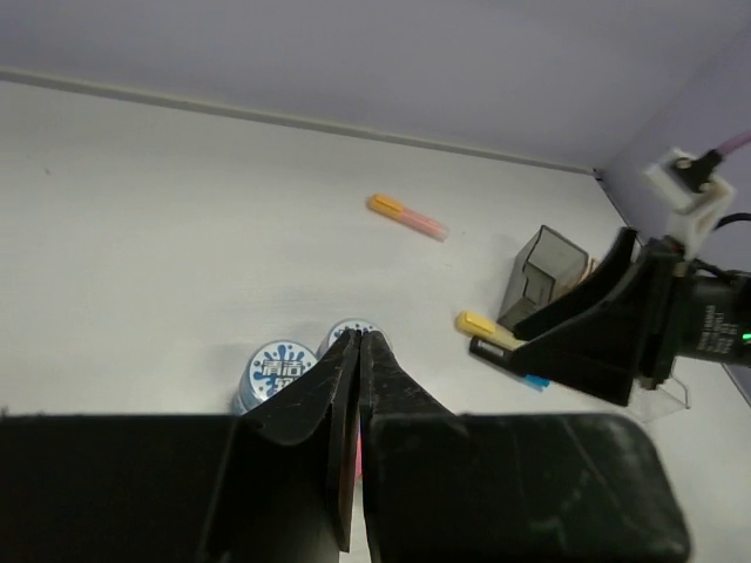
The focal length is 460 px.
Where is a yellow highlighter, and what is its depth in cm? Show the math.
Position in the image: (381, 204)
Endpoints: (369, 198), (448, 234)
Span in pixels = √((448 − 369)² + (234 − 198)²) = 87 px
Actual span ≈ 12.0 cm
Distance from the camera = focal length × actual span ÷ span in pixels = 460 × 12.0 ÷ 87 = 63.4 cm
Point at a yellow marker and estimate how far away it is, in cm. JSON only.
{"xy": [471, 323], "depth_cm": 54.8}
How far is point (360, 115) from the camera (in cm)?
72.7
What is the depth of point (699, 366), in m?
0.71
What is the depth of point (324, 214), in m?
0.58
